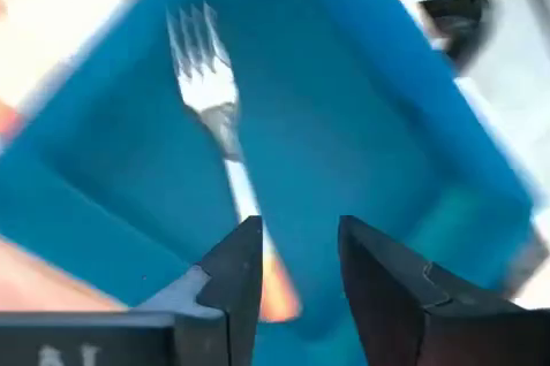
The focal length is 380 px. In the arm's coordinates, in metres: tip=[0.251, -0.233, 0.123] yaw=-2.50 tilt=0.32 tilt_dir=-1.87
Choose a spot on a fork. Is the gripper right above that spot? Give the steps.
Fork: at (202, 68)
Spot straight below the gripper: (233, 167)
Gap right in the picture ≈ -0.019 m
Gap up in the picture ≈ 0.060 m
Picture right, in the arm's axes = (cos(yaw), sin(yaw)) = (cos(-2.50), sin(-2.50)) = (-0.801, -0.598)
Picture up, in the arm's axes = (-sin(yaw), cos(yaw)) = (0.598, -0.801)
Move = gap right × picture right + gap up × picture up = -0.019 × (-0.801, -0.598) + 0.060 × (0.598, -0.801) = (0.051, -0.037) m
Goal = tip + move = (0.251, -0.233) + (0.051, -0.037) = (0.302, -0.270) m
Distance to move = √(0.051² + (-0.037)²) = 0.063 m
Lined up (within 0.02 m)? 0.063 ≥ 0.02, so no
